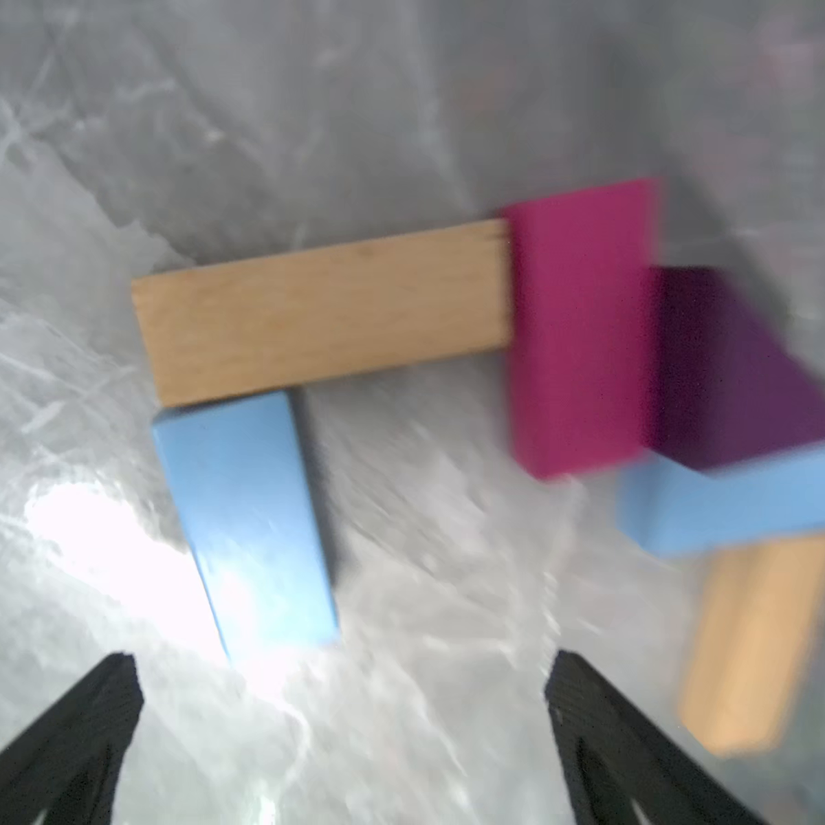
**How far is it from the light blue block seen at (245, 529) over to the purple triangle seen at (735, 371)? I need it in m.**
0.112

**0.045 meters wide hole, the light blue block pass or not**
yes

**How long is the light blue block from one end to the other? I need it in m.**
0.062

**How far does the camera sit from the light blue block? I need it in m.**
0.106

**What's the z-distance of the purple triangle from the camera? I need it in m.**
0.098

